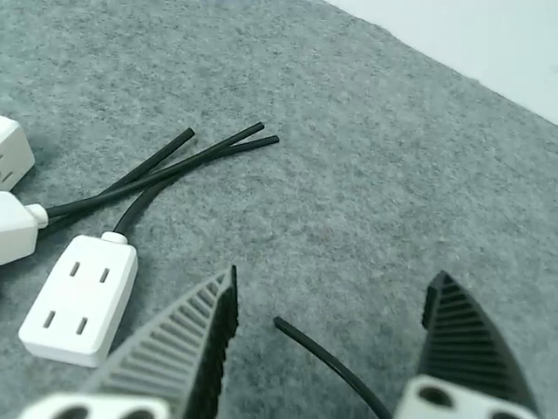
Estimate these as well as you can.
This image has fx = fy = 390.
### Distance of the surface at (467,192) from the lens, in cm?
Depth: 27.1 centimeters.

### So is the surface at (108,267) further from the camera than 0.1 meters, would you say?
yep

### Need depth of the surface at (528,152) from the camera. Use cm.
32.2 centimeters.

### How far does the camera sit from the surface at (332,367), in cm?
It's about 17.9 centimeters away.

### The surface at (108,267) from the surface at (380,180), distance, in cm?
Somewhere around 17.1 centimeters.

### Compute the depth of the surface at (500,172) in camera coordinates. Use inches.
It's roughly 11.5 inches from the lens.

